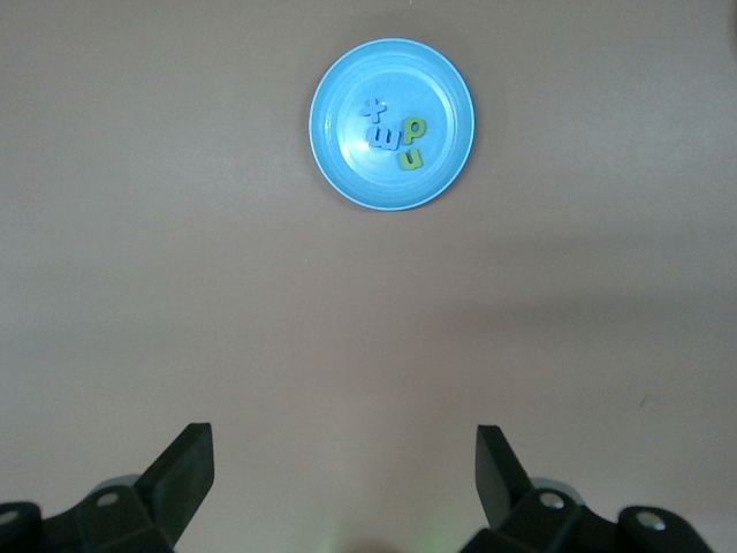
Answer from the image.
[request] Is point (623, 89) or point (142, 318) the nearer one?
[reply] point (623, 89)
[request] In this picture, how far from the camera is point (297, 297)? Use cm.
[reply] 60.9
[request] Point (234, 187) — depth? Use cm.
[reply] 58.7
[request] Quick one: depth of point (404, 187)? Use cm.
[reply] 56.2
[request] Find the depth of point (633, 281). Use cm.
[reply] 57.5
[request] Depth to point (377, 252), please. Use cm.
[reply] 59.0
